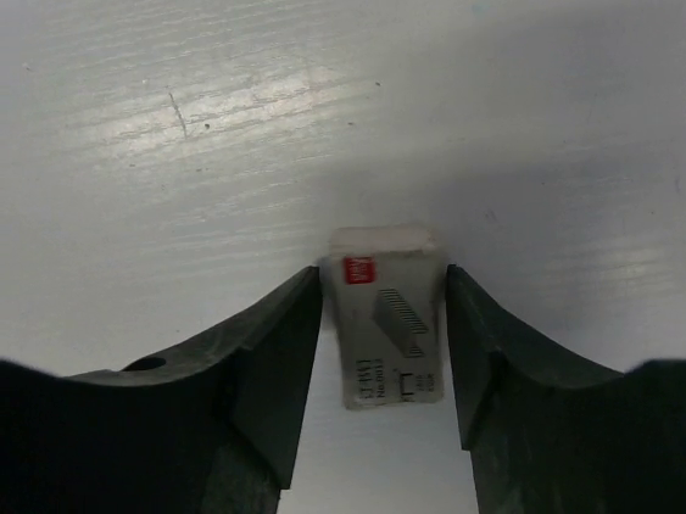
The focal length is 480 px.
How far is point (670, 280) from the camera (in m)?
0.149
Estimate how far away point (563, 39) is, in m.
0.133
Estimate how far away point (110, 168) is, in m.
0.143
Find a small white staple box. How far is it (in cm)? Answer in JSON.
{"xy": [388, 269], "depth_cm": 13.3}
